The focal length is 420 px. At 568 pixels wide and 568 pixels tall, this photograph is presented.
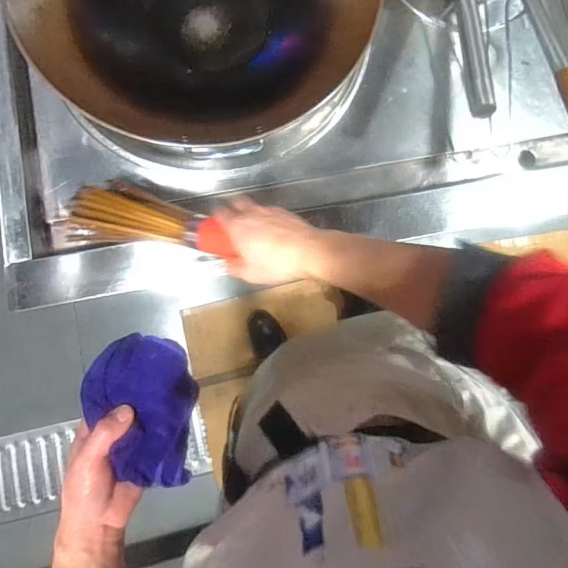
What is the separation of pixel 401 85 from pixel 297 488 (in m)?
0.623

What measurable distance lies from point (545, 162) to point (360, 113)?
1.103 ft

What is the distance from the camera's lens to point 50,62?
1.605 feet

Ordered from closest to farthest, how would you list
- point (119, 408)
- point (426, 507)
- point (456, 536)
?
point (456, 536) → point (426, 507) → point (119, 408)

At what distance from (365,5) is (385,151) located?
228mm

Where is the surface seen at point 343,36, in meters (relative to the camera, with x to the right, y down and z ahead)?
(0.087, -0.364, 0.556)

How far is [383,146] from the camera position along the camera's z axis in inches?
26.62

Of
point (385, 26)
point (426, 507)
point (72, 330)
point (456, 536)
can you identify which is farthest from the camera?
point (72, 330)

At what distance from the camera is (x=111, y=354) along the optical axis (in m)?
0.450

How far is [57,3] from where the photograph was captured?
0.501 meters

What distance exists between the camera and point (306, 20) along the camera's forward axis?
58.5 centimetres

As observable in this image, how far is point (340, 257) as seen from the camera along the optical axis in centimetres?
38.8

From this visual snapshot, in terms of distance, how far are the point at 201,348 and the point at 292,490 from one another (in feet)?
3.722

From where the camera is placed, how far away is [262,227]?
42.2 centimetres

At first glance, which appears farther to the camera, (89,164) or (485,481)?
(89,164)

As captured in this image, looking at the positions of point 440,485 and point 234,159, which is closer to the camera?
point 440,485

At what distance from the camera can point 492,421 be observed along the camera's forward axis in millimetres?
438

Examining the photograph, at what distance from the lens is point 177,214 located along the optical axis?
519 mm

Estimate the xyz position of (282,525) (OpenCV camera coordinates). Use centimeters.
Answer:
(-0.3, 14.6, 29.7)

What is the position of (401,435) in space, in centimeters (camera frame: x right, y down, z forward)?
(9.9, 12.3, 39.8)

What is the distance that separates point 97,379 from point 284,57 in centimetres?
51.7

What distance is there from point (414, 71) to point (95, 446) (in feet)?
2.284

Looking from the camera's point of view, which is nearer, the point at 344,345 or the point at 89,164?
the point at 344,345
